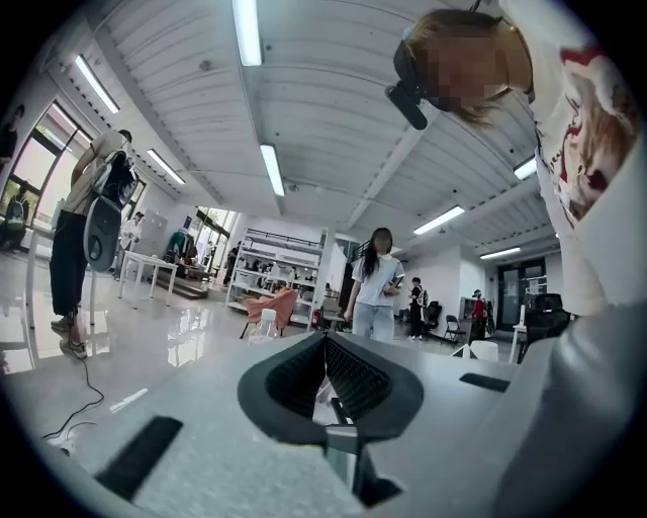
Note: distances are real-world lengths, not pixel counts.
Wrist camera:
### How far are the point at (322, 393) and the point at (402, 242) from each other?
16.0 feet

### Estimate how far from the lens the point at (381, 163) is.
6.7 feet

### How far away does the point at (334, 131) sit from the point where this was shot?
5.4 feet

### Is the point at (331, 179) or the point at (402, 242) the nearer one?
The point at (331, 179)

